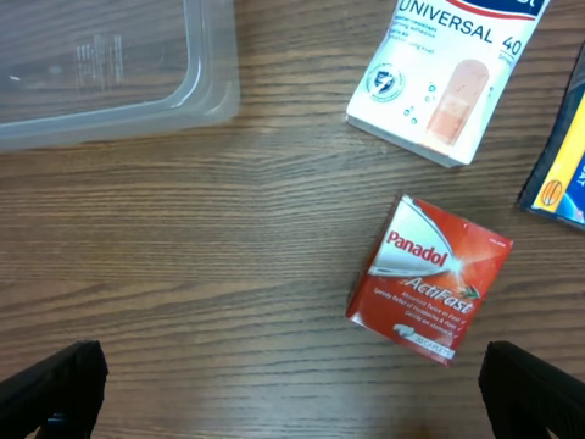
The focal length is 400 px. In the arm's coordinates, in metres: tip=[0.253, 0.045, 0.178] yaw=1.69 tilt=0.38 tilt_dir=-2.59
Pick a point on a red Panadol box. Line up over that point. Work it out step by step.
Red Panadol box: at (428, 278)
Spot straight below the gripper: (333, 245)
Gap right in the image ≈ 0.060 m
Gap up in the image ≈ -0.014 m
Image right, in the arm's axes = (cos(yaw), sin(yaw)) = (cos(1.69), sin(1.69)) = (-0.119, 0.993)
Image up, in the arm's axes = (-sin(yaw), cos(yaw)) = (-0.993, -0.119)
Move = gap right × image right + gap up × image up = 0.060 × (-0.119, 0.993) + (-0.014) × (-0.993, -0.119) = (0.007, 0.061) m
New position = tip + move = (0.253, 0.045) + (0.007, 0.061) = (0.260, 0.106) m
Length of the move = √(0.007² + 0.061²) = 0.061 m
Already lined up (within 0.02 m)? 0.061 ≥ 0.02, so no
